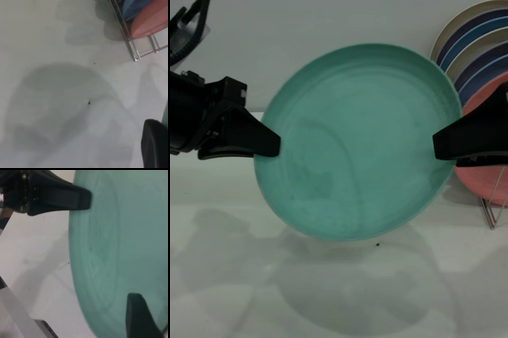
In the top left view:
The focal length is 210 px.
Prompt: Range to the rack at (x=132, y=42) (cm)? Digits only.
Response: 41.1

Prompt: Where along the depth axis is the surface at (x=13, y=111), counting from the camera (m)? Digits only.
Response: 0.231

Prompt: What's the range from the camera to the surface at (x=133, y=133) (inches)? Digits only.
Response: 13.8

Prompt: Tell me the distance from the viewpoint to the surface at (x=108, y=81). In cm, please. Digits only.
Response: 34.2

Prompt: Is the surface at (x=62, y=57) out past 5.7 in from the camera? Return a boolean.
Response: True

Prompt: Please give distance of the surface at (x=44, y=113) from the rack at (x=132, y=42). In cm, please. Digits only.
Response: 23.9

